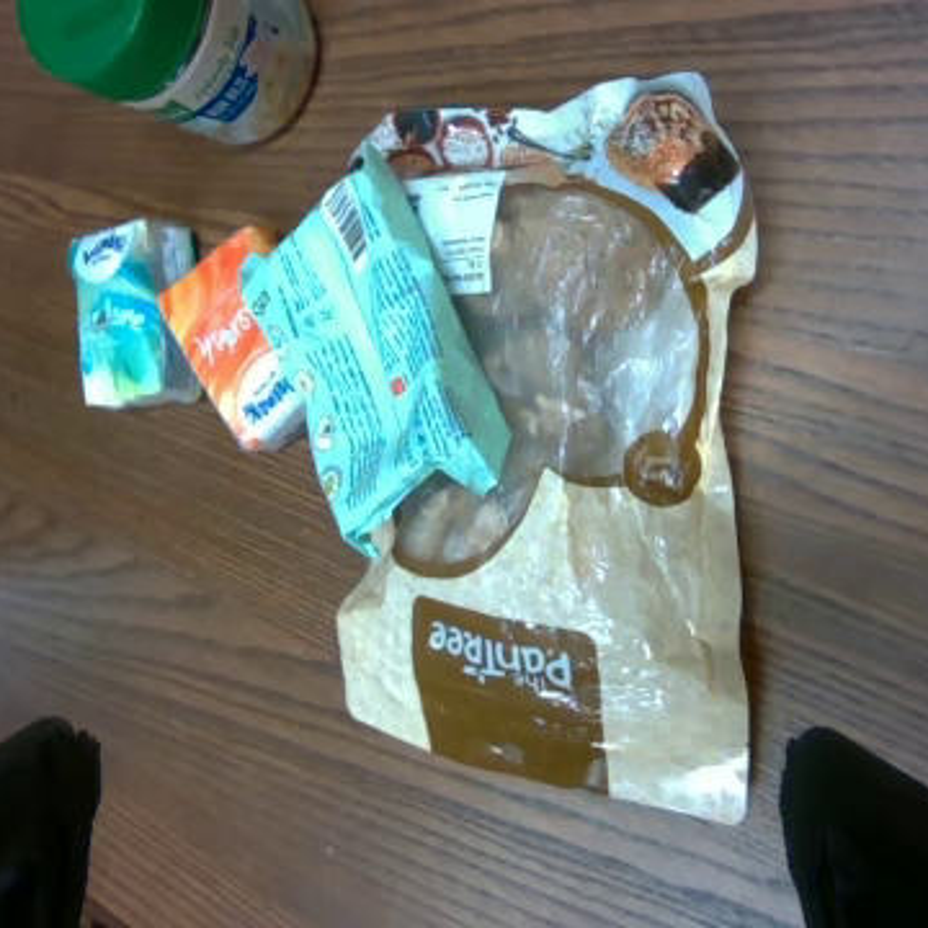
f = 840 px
If this photo were rotated 90 degrees clockwise, would the small teal packet at column 346, row 292 be above or below the orange packet at column 202, row 308? Format: JSON
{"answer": "below"}
Suppose a coordinate system puts the orange packet at column 202, row 308 at a higher x than the small teal packet at column 346, row 292. Toward which image side, right or left, does x increase? Format: JSON
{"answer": "left"}
